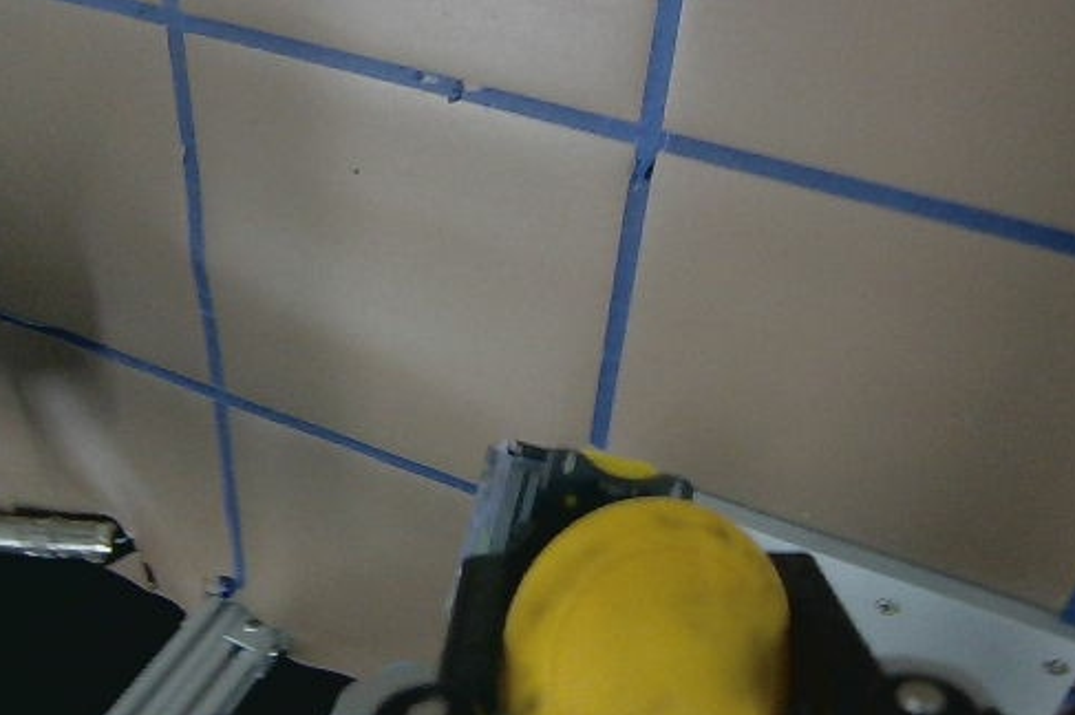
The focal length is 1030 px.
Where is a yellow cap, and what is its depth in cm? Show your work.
Position in the image: (650, 619)
Edge pixels: (506, 636), (786, 636)
Size in pixels = 786 - 506 = 280 px
Physical size: about 3.7 cm
Depth = focal length * physical size / size in pixels = 1030 * 3.7 / 280 = 13.6 cm
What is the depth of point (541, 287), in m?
0.505
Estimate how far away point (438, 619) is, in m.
0.676
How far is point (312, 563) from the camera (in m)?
0.699
